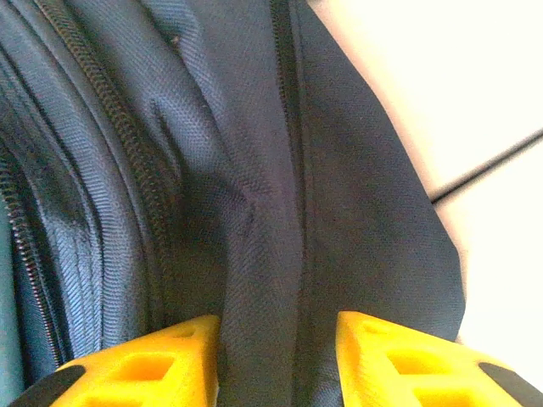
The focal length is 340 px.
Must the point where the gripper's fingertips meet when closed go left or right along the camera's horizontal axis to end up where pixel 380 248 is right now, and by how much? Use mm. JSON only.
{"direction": "right", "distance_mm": 32}

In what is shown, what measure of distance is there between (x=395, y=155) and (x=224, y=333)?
0.238 ft

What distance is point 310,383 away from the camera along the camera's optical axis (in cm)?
10.3

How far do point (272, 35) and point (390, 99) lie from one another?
0.160 ft

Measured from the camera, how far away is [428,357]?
0.227ft

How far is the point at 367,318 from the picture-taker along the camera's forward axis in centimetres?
8.3

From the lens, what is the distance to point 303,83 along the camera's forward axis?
0.335 feet

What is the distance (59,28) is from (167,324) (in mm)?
85

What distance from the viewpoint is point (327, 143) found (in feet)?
0.35

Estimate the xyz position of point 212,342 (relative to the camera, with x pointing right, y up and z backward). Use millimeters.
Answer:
(-14, -32, -79)

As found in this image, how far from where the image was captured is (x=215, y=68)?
0.279 ft

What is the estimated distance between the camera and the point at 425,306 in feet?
0.34

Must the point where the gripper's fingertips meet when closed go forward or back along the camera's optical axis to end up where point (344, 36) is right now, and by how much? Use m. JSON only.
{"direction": "forward", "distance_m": 0.031}

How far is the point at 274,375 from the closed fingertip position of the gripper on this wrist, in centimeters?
1.3

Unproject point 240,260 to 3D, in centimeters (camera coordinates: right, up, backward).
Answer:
(-0.7, -1.3, -8.1)

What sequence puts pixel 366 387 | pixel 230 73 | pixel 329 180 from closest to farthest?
1. pixel 366 387
2. pixel 230 73
3. pixel 329 180

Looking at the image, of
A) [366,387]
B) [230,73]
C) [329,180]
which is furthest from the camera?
[329,180]

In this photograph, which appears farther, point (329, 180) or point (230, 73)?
point (329, 180)

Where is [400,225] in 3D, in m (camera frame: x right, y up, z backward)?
(0.041, -0.006, -0.105)

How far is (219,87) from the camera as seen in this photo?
0.278 ft

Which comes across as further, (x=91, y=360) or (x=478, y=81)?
(x=478, y=81)

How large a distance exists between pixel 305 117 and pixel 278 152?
22 millimetres

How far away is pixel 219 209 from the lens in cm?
9.2

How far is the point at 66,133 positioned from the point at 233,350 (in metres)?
0.07

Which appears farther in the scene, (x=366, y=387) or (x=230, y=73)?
(x=230, y=73)

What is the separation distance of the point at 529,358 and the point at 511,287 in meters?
0.02

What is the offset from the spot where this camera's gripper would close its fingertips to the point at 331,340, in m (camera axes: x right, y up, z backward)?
(0.017, -0.007, -0.011)
